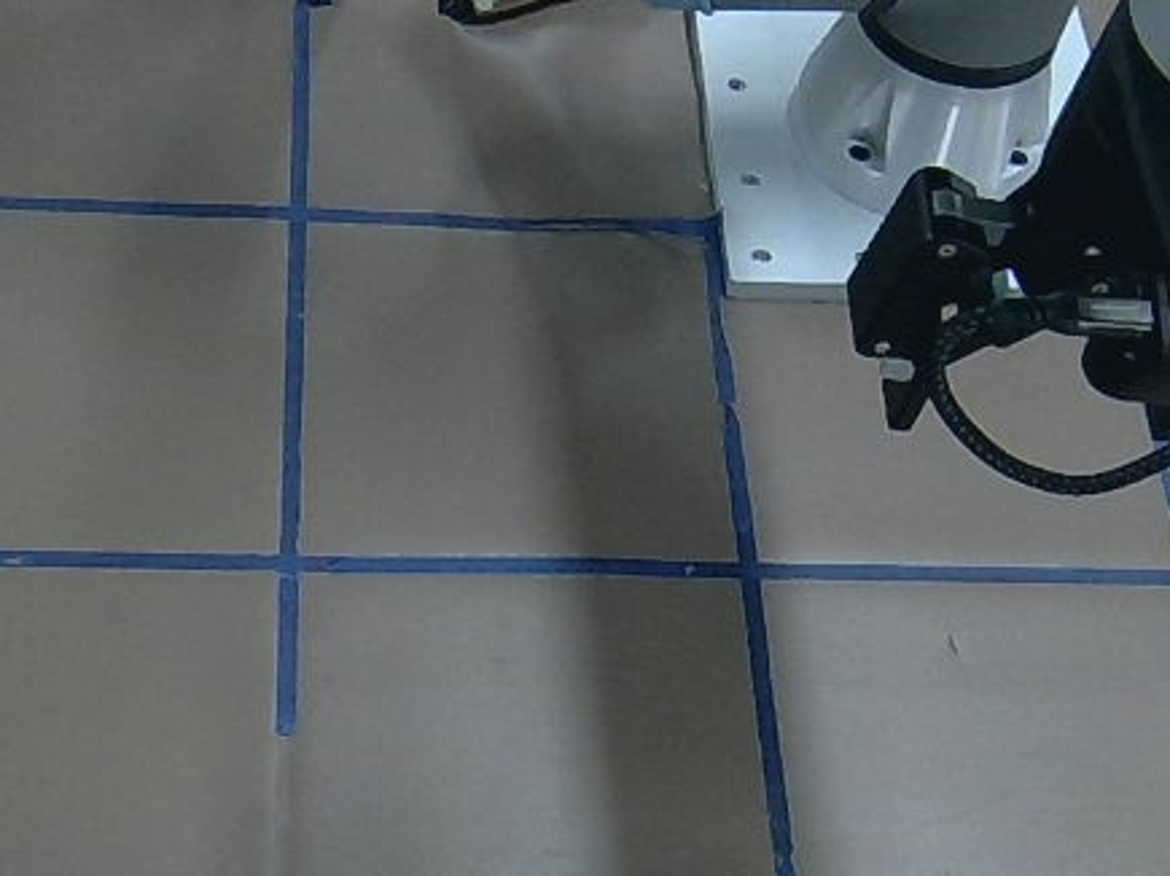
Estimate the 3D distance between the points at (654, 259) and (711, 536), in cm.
19.8
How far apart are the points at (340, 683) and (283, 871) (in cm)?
10.7
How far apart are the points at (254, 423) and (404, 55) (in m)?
0.303
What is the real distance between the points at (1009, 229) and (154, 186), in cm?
66.4
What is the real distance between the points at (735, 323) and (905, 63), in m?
0.166
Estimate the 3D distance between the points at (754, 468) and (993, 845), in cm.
24.4
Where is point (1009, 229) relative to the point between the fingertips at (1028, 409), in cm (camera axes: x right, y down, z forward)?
-3.4, -3.8, -9.1
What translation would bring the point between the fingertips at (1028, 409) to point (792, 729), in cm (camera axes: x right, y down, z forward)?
-2.4, 11.1, 29.6
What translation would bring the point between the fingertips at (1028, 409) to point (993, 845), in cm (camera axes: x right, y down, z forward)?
6.8, 16.7, 26.5
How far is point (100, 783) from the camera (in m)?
0.903
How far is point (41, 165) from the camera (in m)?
1.102
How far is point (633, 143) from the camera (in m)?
1.136
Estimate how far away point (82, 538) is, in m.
0.971
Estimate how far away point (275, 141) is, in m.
1.116
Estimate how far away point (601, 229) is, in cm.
109.2
